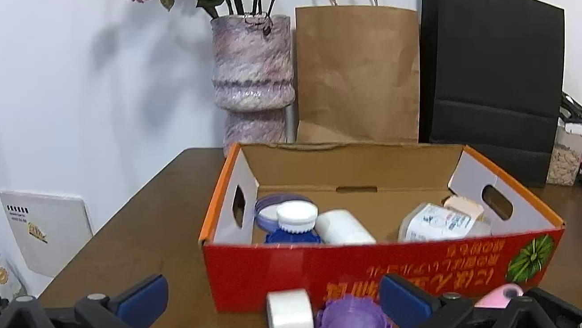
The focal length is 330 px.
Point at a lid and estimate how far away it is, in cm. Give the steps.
Pixel: (297, 215)
Edges: (277, 216), (317, 216)
Apparent size = 317 - 277 = 40 px
Real size: about 3.9 cm
Depth = focal length * real size / apparent size = 330 * 3.9 / 40 = 32.2 cm
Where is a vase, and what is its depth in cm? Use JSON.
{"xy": [252, 79], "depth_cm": 46.2}
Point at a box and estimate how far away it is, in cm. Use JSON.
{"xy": [376, 181], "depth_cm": 44.7}
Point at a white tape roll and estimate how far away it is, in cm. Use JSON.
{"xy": [289, 312], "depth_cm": 20.2}
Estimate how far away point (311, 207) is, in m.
0.339
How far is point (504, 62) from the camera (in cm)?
39.8
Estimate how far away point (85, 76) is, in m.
0.632
